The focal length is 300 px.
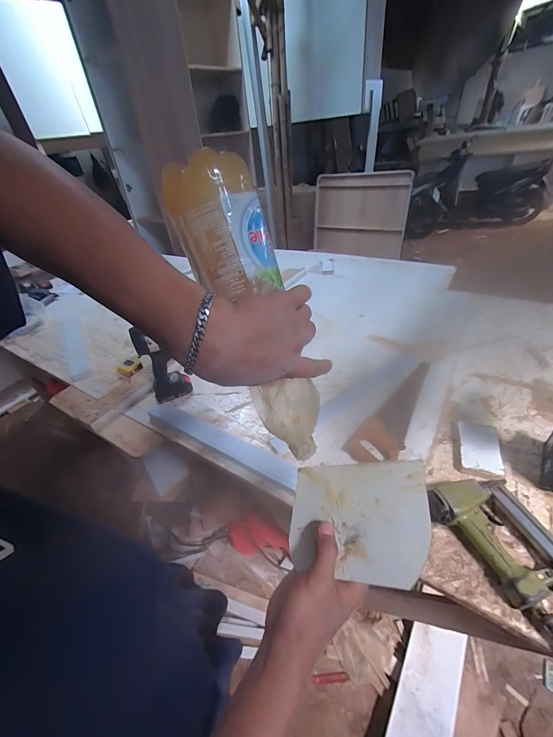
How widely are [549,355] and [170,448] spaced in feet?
4.917

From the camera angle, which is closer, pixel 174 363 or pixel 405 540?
pixel 405 540

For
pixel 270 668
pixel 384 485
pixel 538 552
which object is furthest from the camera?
pixel 538 552

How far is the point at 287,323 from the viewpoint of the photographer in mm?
251

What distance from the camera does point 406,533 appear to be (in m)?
0.290

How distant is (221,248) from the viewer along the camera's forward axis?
0.852 feet

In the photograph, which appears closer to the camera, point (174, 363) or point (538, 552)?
point (538, 552)

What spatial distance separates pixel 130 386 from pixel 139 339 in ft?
0.830

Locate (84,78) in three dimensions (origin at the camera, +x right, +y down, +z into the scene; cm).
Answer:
(-118.8, -179.3, 185.8)

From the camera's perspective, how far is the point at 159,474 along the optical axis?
1431 mm

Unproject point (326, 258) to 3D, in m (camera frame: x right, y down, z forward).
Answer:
(0.303, -0.667, 1.818)

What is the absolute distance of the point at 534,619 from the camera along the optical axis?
457 mm

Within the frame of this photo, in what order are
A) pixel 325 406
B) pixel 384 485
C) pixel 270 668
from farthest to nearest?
pixel 325 406 > pixel 384 485 > pixel 270 668

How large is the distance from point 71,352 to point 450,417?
1.407 m

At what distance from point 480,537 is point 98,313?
174.5 cm

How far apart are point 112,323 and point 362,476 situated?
1.471 meters

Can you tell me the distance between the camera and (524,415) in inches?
30.31

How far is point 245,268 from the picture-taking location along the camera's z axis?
0.871 feet

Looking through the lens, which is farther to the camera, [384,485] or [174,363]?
[174,363]

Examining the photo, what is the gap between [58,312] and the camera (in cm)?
163.6

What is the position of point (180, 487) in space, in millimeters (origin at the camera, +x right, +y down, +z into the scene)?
(-451, 558, 1405)

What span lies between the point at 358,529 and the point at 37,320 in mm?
1729

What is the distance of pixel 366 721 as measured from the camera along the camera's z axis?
0.890 m
